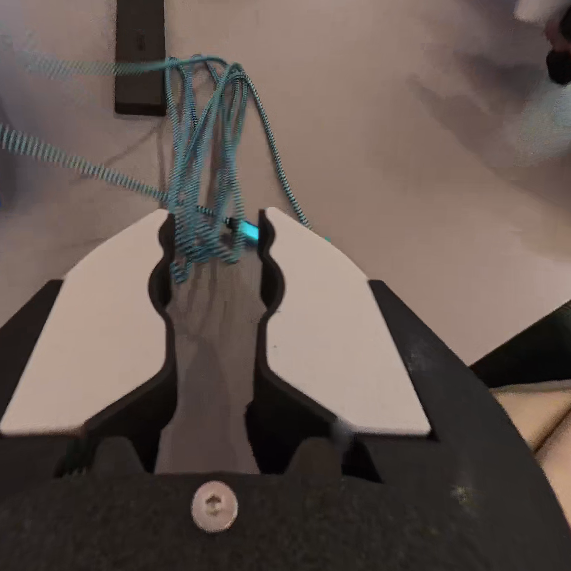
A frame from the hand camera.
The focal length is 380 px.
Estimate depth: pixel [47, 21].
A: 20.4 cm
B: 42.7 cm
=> A
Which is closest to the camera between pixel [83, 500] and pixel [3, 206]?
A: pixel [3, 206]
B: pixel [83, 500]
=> B
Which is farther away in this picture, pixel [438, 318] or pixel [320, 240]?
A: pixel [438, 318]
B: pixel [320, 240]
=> A
